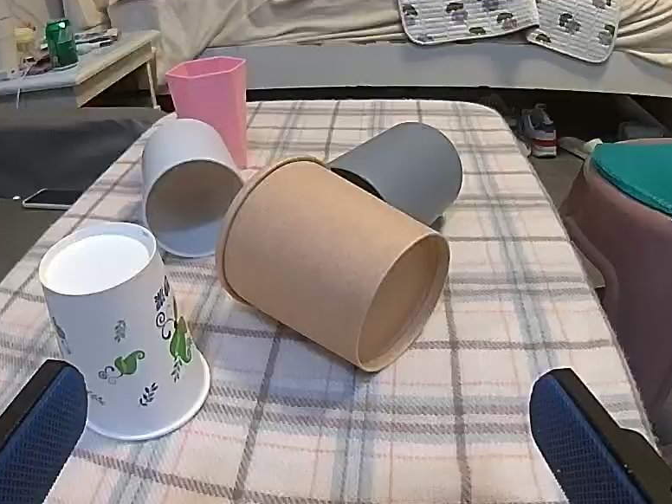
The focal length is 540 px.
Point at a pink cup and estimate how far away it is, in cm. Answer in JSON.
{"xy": [210, 104], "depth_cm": 42.0}
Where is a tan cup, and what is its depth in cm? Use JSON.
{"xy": [338, 264], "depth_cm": 22.5}
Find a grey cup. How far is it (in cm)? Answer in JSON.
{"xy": [407, 173], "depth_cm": 31.0}
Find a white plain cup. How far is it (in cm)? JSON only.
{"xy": [186, 199], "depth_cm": 35.0}
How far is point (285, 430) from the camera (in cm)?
22.4
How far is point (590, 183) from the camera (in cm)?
53.6
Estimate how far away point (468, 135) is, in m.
0.509
